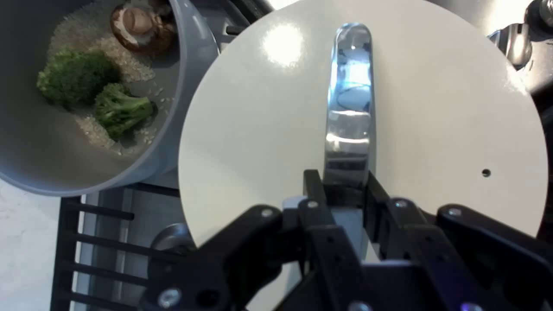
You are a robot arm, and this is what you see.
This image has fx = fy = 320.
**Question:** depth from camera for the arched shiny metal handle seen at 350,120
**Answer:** approximately 5.8 inches

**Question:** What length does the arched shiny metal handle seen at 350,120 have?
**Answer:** approximately 3.2 inches

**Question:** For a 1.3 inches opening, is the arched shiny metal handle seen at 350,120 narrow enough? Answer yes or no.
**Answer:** yes

